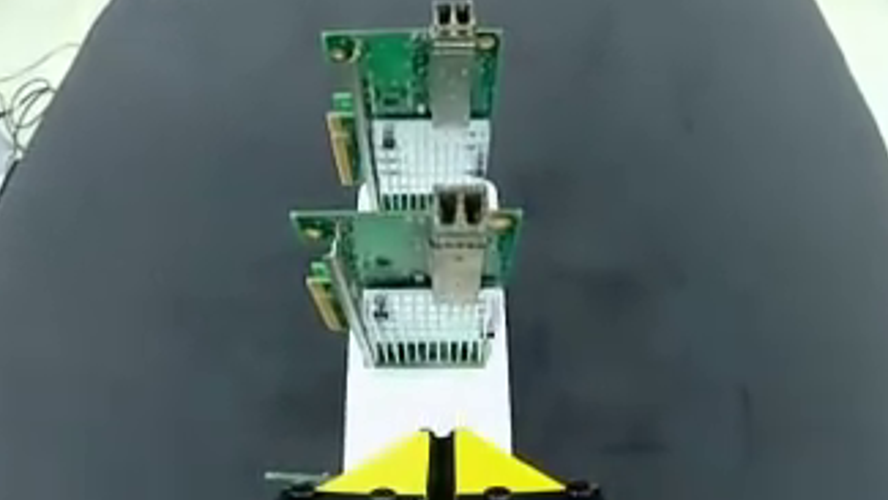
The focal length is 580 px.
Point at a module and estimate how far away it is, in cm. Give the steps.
Pixel: (413, 116)
Opposite edges: (330, 111), (496, 100)
Size in the image = √((496 - 330)² + (111 - 100)²) = 166 px
True size ≈ 6.6 cm
Depth = focal length × true size / size in the image = 580 × 6.6 / 166 = 23.1 cm
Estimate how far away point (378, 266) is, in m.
0.164
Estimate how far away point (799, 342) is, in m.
0.288
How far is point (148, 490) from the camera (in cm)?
24.6
